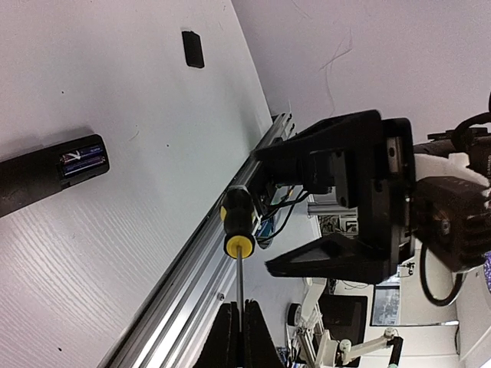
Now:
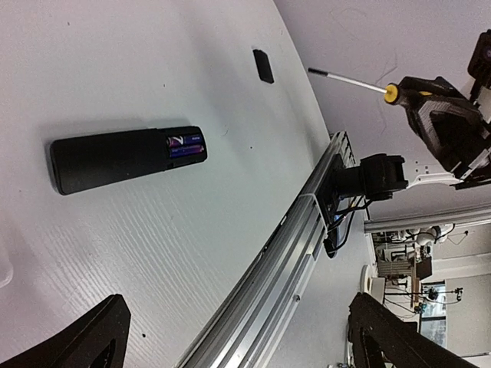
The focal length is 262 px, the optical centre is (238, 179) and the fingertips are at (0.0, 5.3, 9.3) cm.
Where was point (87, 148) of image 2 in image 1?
out of view
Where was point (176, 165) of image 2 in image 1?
[73, 183]
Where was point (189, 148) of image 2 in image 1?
[88, 162]
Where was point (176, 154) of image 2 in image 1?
[72, 171]
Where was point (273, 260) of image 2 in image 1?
[193, 261]
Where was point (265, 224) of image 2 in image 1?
[185, 225]
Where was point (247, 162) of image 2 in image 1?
[162, 162]
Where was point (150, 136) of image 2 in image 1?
[41, 158]
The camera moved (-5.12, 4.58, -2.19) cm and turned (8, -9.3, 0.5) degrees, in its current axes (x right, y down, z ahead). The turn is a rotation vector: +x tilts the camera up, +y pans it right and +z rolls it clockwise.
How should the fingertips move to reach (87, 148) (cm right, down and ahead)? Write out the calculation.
Match in image 1: out of view, so can't triangulate
Depth by eye ≈ 16.2 cm
Right of the camera ≈ -10.6 cm
Down from the camera ≈ -2.2 cm
From the fingertips = (right, down, depth) − fingertips = (-10.6, -2.2, 16.2) − (0.0, 5.3, 9.3) = (-10.6, -7.5, 6.9) cm
Between the fingers? no
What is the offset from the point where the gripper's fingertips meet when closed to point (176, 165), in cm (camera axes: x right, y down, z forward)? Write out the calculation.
Match in image 1: (73, 183)
Lens distortion: noticeable, but triangulation still works here
Corrected for the turn = (73, 183) rotated by (-8, 9.3, -0.5) degrees = (126, 219)
Shift in y = 219 − 165 = 54 px
Pixels from centre = 219 − 179 = 40 px
Depth = (focal length × move down − pixels from centre × move ahead) ÷ shift = (262 × 4.58 − 40 × (-2.19)) ÷ 54 = (1199.96 − (-87.6)) ÷ 54 = 1287.56 ÷ 54 = 23.8 cm
Right of the camera = (x − centre x) × depth ÷ focal length = (176 − 238) × 23.8 ÷ 262 = -5.6 cm
Down from the camera = (y − centre y) × depth ÷ focal length = (165 − 179) × 23.8 ÷ 262 = -1.3 cm
From the fingertips = (right, down, depth) − fingertips = (-5.6, -1.3, 23.8) − (0.0, 5.3, 9.3) = (-5.6, -6.6, 14.5) cm
Between the fingers? no
